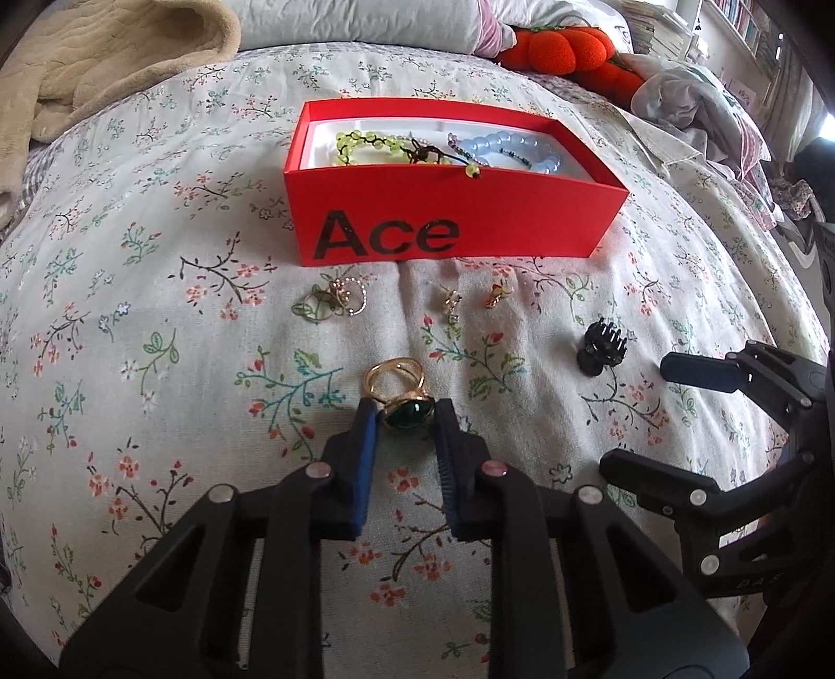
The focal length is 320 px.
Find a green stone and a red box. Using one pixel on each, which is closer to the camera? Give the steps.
Green stone: at (410, 413), depth ≈ 11.3 cm
Red box: at (355, 213), depth ≈ 13.3 cm
Depths: 11.3 < 13.3
Answer: green stone
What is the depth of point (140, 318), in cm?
11.9
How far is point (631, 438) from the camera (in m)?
0.114
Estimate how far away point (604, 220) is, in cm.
15.2
